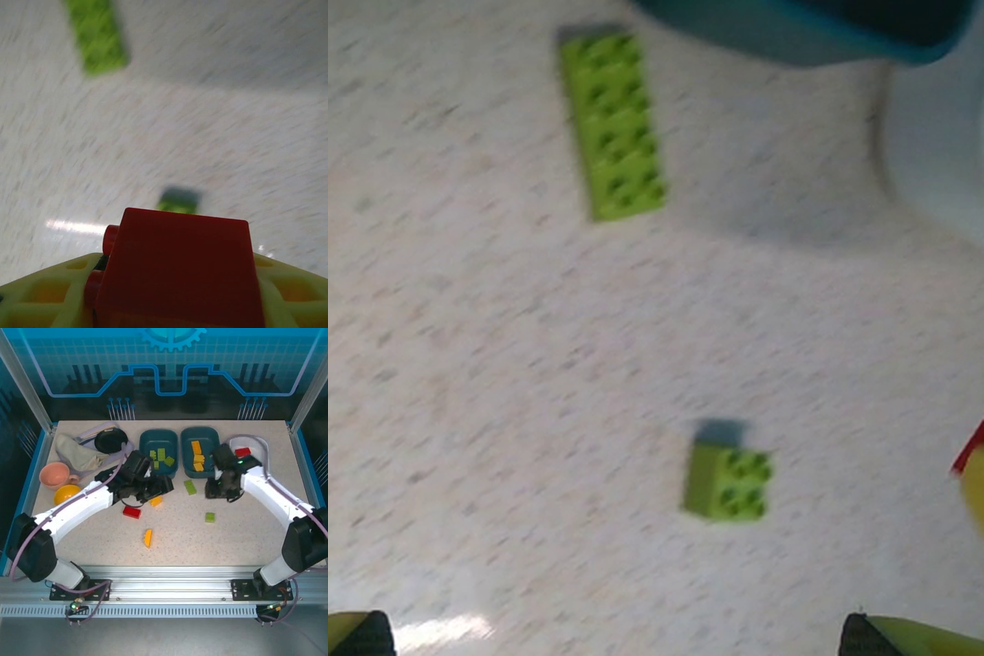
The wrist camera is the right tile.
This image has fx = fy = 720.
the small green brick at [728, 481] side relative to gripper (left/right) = Right
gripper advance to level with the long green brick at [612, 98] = 20.7 centimeters
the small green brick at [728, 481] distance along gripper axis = 18.5 centimeters
